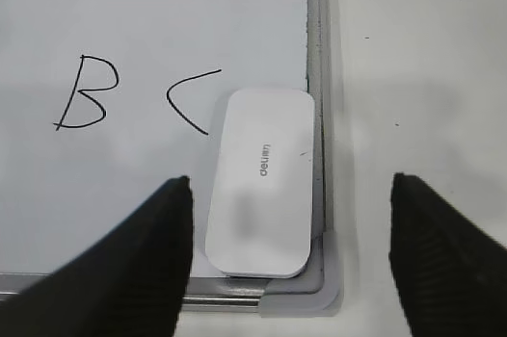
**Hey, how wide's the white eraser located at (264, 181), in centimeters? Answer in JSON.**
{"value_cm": 6.2}

